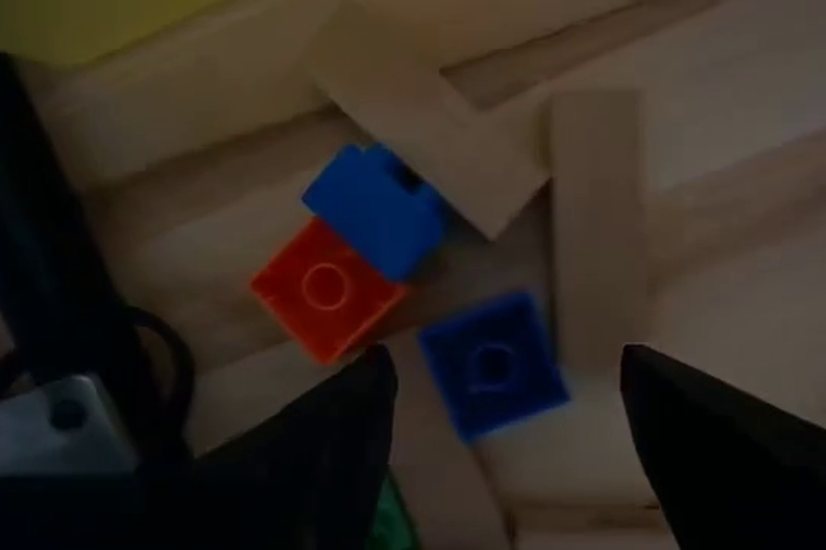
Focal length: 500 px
- On the screen, to get to the small blue block at <485, 349>, which vertical direction does the plain wooden block at <387, 89> need to take?
= down
- Is the plain wooden block at <387, 89> more than 5.2 cm wide from edge to edge?
= no
- Is the small blue block at <485, 349> too wide for the jaws at an opening of 5.1 cm?
= no
